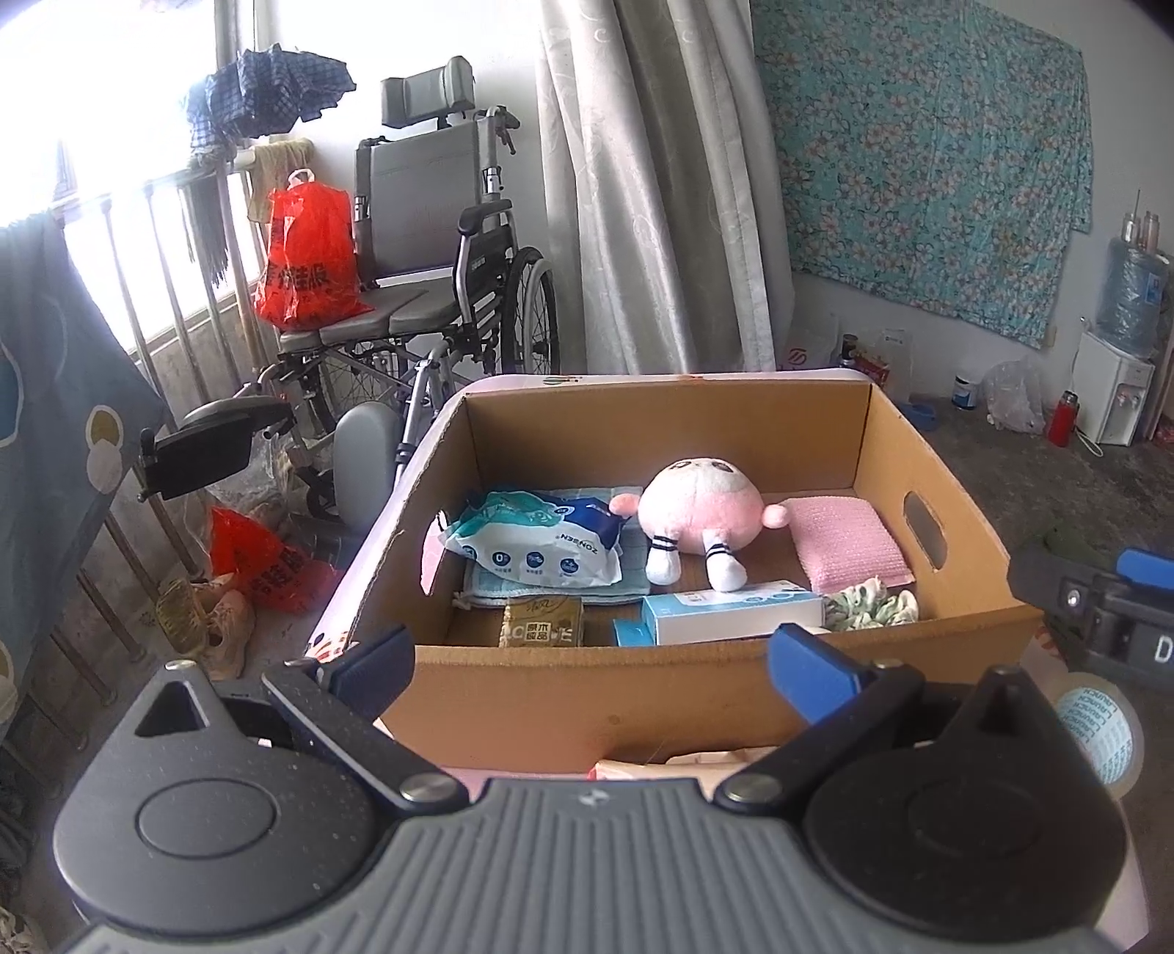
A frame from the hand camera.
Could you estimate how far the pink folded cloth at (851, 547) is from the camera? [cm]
40.2cm

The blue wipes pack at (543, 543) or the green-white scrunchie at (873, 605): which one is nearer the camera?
The green-white scrunchie

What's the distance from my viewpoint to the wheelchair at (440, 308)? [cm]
103.1cm

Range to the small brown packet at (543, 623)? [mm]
375mm

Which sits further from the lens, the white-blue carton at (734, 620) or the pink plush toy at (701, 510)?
The pink plush toy

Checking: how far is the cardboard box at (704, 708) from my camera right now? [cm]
25.8cm

